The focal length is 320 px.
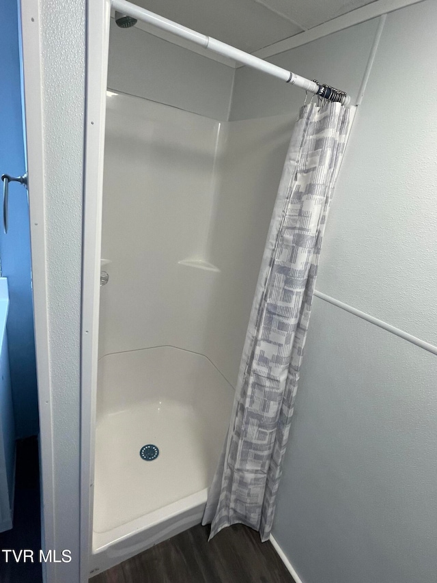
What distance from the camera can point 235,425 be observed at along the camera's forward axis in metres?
1.30

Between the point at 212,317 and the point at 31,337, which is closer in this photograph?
the point at 31,337

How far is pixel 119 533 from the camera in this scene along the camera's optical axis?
1.21 meters

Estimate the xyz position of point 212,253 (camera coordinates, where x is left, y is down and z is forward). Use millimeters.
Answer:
(34, -220, 1899)

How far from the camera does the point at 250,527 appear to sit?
145 cm

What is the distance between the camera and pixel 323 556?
117 centimetres

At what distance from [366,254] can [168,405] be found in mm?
1536

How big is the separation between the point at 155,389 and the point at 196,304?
600mm

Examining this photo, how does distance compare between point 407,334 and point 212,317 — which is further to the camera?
point 212,317

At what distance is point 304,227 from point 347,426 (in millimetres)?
663

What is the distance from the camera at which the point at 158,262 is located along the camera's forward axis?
5.97ft

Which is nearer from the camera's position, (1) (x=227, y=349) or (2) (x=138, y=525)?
(2) (x=138, y=525)

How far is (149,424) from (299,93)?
5.98 feet

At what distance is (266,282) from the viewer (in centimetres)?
114

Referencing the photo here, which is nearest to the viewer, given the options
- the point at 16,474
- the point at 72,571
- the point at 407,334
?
the point at 407,334

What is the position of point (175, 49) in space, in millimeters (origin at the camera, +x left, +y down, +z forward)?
(200, -1134, 1519)

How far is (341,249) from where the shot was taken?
3.52 ft

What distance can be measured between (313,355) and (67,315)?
32.6 inches

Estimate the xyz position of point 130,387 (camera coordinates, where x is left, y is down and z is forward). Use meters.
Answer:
(0.53, 0.58, 1.94)

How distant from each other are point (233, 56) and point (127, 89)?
841 mm

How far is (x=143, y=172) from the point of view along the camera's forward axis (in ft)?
5.35

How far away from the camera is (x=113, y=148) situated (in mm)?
1518

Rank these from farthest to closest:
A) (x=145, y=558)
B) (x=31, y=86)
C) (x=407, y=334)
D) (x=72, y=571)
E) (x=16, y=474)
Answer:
(x=16, y=474) → (x=145, y=558) → (x=72, y=571) → (x=407, y=334) → (x=31, y=86)
